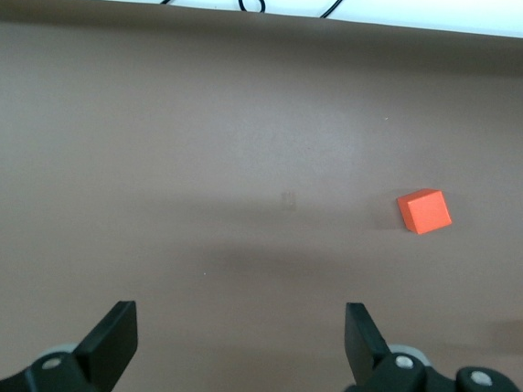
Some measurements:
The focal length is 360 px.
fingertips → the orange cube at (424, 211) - 401 mm
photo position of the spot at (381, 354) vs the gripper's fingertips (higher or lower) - lower
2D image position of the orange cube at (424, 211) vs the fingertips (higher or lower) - higher
